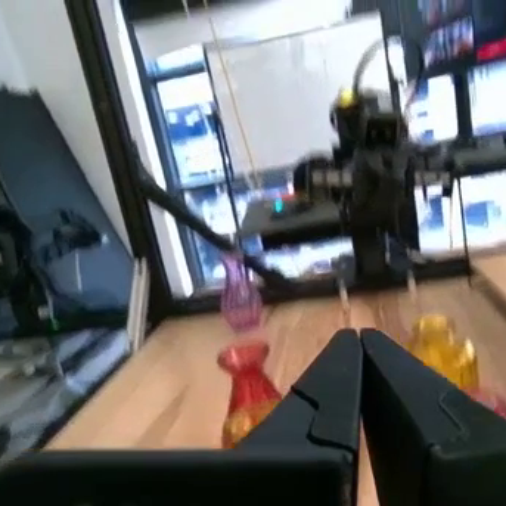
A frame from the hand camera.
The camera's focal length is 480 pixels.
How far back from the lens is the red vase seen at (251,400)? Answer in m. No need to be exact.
Around 0.28 m.
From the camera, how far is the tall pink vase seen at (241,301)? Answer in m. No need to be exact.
Around 0.70 m.
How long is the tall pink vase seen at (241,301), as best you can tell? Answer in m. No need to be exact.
Around 0.11 m.
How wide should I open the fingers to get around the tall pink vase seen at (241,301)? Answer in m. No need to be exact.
Around 0.05 m.
